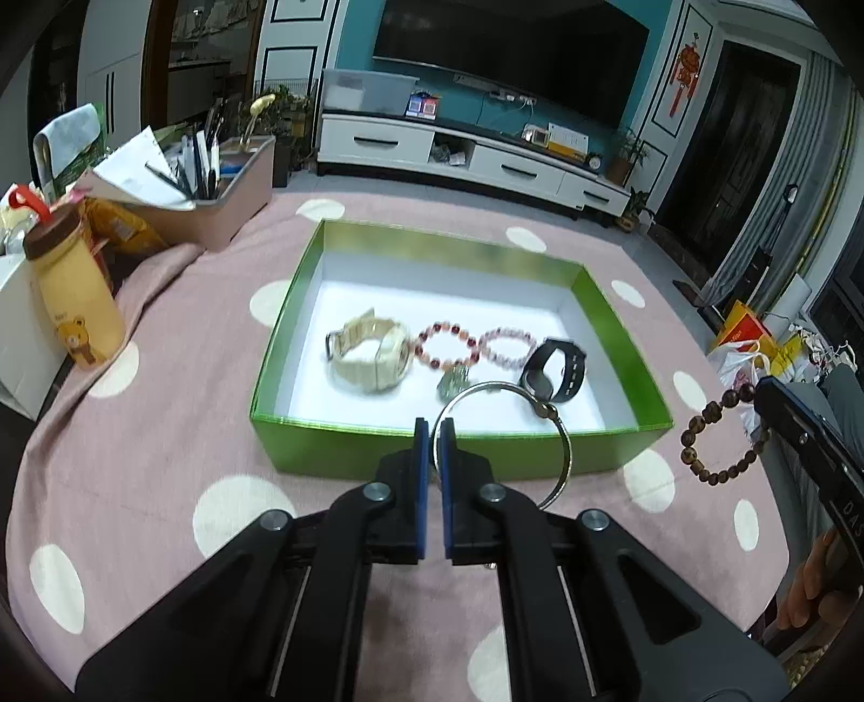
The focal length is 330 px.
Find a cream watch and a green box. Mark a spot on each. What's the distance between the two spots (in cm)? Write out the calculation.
Cream watch: pixel (376, 373), depth ≈ 23.1 cm
Green box: pixel (301, 447), depth ≈ 15.9 cm
Difference in the image plane ≈ 4.4 cm
Depth difference = 23.1 − 15.9 = 7.2 cm
Distance = √(difference in the image plane² + depth difference²) = √(4.4² + 7.2²) = 8.4 cm
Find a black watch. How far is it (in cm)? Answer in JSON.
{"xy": [535, 381], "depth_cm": 28.3}
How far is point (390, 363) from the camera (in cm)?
23.0
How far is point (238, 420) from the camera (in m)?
0.204
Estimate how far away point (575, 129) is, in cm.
176.5
